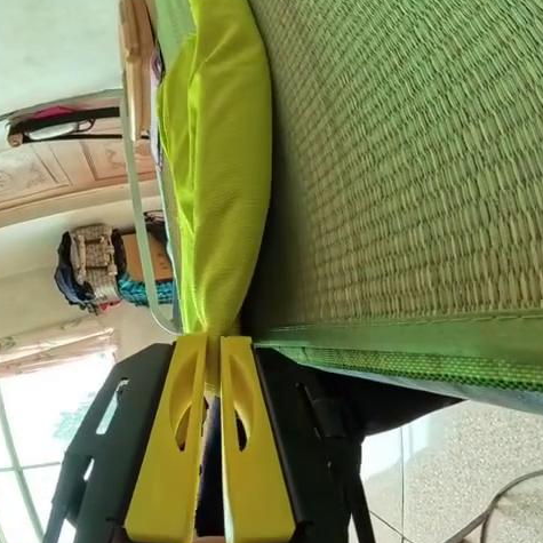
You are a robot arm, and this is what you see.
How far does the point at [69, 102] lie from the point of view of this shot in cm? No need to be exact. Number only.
104
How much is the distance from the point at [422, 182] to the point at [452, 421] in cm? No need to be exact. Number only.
81
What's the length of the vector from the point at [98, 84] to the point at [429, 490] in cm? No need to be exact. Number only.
176
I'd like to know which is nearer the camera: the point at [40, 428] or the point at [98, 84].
point at [98, 84]
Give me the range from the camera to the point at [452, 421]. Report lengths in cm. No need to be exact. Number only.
69
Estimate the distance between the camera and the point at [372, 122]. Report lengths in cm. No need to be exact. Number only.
13
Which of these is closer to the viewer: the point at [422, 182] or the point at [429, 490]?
point at [422, 182]
